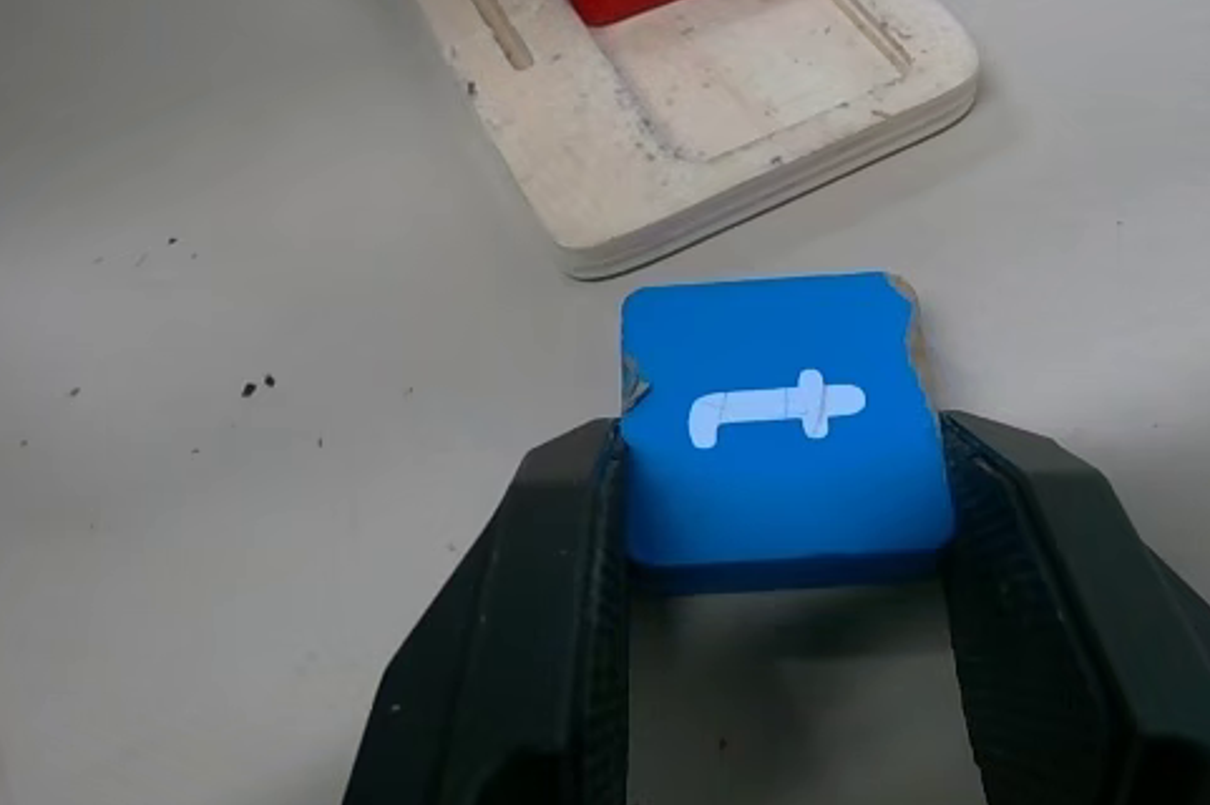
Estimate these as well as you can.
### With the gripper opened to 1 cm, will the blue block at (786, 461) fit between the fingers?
no

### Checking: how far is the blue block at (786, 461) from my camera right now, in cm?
9.1

